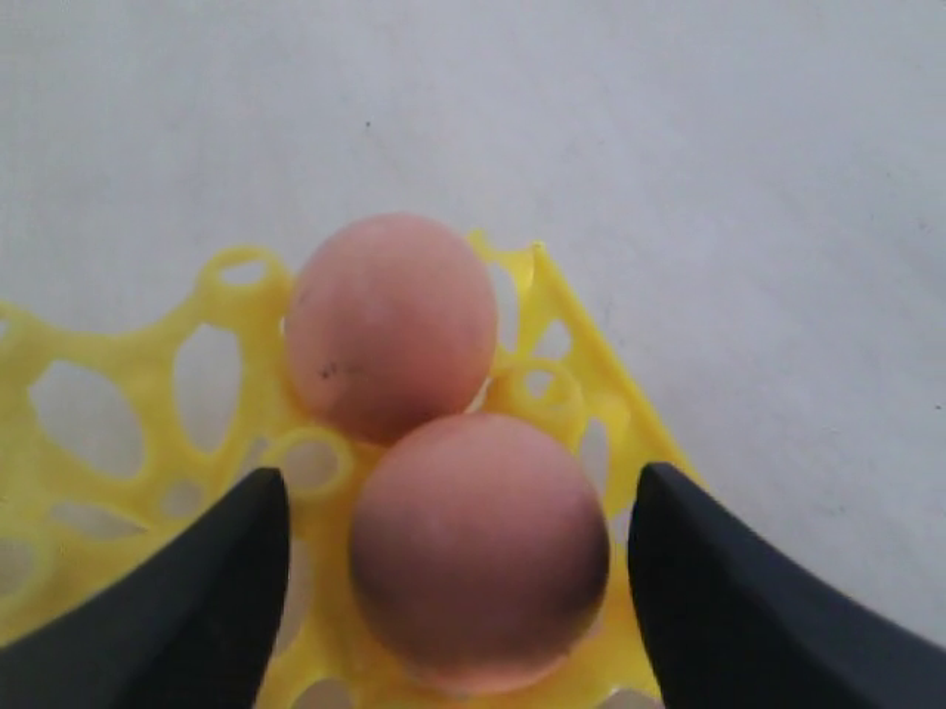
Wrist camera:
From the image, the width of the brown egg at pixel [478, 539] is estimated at 40mm.
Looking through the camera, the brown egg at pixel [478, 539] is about 104mm away.
